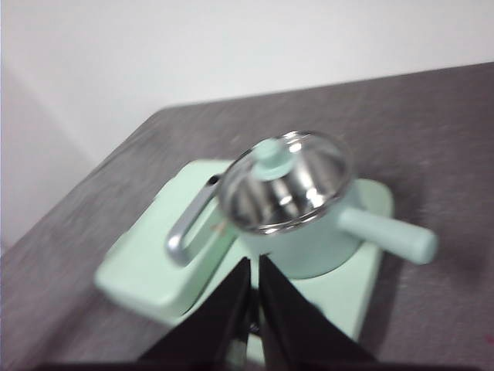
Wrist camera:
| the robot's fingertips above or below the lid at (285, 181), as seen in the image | Below |
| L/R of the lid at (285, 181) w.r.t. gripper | Right |
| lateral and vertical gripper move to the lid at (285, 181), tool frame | Right by 4 cm, down by 7 cm |
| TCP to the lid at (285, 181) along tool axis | 26 cm |
